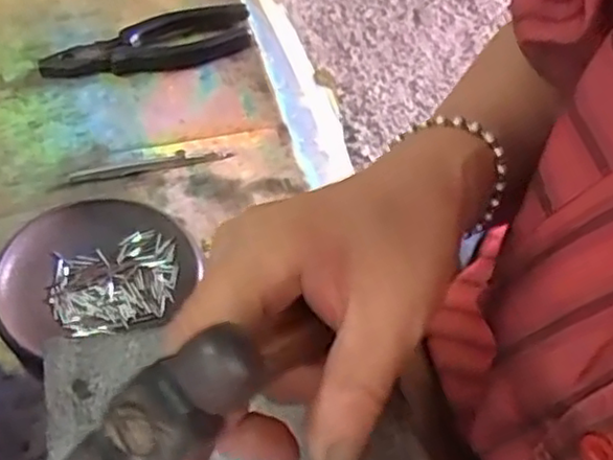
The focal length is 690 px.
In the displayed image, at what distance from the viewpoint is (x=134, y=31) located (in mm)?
511

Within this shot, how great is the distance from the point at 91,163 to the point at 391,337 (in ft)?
0.979

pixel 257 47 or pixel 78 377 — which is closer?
pixel 78 377

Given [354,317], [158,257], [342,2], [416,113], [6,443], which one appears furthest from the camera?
[342,2]

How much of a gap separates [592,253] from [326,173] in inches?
9.59

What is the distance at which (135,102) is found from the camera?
485 millimetres

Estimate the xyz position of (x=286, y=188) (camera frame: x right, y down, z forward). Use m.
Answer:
(-0.014, -0.027, 0.447)

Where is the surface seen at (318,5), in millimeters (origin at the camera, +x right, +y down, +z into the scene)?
(24, -497, 1522)

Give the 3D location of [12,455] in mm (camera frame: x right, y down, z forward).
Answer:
(-143, 110, 323)

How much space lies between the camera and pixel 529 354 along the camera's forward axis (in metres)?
0.244

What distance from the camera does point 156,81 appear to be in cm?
50.1

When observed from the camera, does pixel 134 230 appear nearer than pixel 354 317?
No

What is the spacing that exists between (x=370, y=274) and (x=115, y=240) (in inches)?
9.02

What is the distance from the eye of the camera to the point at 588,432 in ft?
0.738

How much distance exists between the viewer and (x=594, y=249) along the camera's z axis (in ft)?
0.762

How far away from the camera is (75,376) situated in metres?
0.291

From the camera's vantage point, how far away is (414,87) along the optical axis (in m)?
1.372

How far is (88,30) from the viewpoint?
0.524 meters

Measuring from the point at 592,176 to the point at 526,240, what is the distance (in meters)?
0.032

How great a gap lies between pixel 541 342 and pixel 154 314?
21.0 centimetres

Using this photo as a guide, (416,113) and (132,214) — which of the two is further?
(416,113)

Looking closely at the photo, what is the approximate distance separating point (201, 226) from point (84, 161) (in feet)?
0.321

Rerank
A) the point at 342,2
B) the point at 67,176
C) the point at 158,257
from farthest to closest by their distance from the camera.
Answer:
1. the point at 342,2
2. the point at 67,176
3. the point at 158,257
